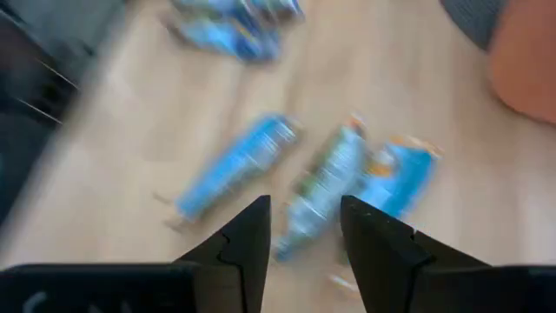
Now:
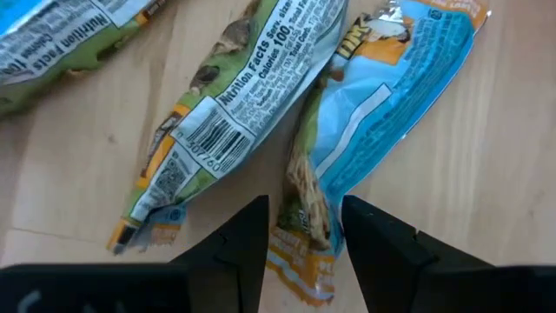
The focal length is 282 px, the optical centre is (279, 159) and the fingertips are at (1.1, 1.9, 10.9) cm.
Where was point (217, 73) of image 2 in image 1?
[304, 186]
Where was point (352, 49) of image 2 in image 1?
[367, 172]
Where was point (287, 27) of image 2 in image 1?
[333, 165]
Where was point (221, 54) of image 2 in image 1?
[304, 176]
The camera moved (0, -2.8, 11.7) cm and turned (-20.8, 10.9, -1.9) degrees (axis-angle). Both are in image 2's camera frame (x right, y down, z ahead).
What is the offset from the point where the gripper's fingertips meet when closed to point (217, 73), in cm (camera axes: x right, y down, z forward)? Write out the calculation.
Same point in image 1: (304, 186)
Lens distortion: small
Corrected for the turn = (304, 186) rotated by (20.8, -10.9, 1.9) degrees = (250, 81)
Disparity in x = 250 - 217 = 33 px
Pixels from centre = 250 - 279 = -29 px
Depth = (focal length * move right - pixels from centre * move ahead) / disparity = (282 * 0 - (-29) * 11.7) / 33 = (0 - (-339.3)) / 33 = 339.3 / 33 = 10.3 cm
Right of the camera = (x - centre x) * depth / focal length = (217 - 279) * 10.3 / 282 = -2.3 cm
Down from the camera = (y - centre y) * depth / focal length = (73 - 159) * 10.3 / 282 = -3.1 cm
Offset = (right, down, depth) - fingertips = (-2.3, -3.1, 10.3) - (1.1, 1.9, 10.9) = (-3.4, -5.0, -0.6) cm
Between the fingers? no
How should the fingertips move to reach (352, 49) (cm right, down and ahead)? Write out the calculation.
Same point in image 1: (367, 172)
Lens distortion: small
Corrected for the turn = (367, 172) rotated by (20.8, -10.9, 1.9) degrees = (314, 70)
Disparity in x = 314 - 352 = -38 px
Pixels from centre = 314 - 279 = 35 px
Depth = (focal length * move right - pixels from centre * move ahead) / disparity = (282 * 0 - 35 * 11.7) / (-38) = (0 - 409.5) / (-38) = -409.5 / (-38) = 10.8 cm
Right of the camera = (x - centre x) * depth / focal length = (352 - 279) * 10.8 / 282 = 2.8 cm
Down from the camera = (y - centre y) * depth / focal length = (49 - 159) * 10.8 / 282 = -4.2 cm
Offset = (right, down, depth) - fingertips = (2.8, -4.2, 10.8) - (1.1, 1.9, 10.9) = (1.7, -6.1, -0.1) cm
Between the fingers? no
